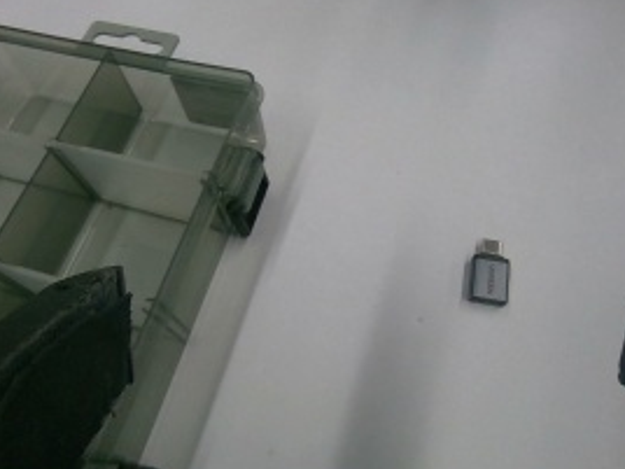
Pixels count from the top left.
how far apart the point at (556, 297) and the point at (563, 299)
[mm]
3 millimeters
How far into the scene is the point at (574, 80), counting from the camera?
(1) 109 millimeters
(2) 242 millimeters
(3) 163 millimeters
2
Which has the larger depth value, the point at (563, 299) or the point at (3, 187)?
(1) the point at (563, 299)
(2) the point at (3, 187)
2
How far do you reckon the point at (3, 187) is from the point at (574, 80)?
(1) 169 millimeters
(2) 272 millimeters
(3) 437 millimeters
2
